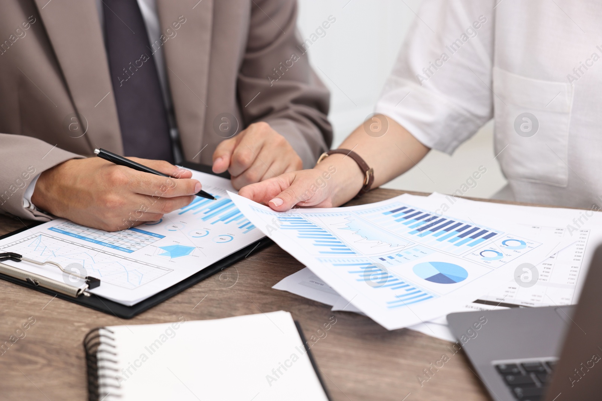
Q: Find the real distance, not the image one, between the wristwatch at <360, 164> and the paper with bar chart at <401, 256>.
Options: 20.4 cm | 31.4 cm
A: 20.4 cm
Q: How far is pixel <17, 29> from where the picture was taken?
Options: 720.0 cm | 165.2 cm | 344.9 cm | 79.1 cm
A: 79.1 cm
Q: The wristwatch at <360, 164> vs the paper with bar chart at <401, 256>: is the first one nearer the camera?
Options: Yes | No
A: No
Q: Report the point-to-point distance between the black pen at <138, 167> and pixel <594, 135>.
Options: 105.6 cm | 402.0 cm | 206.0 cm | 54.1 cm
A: 54.1 cm
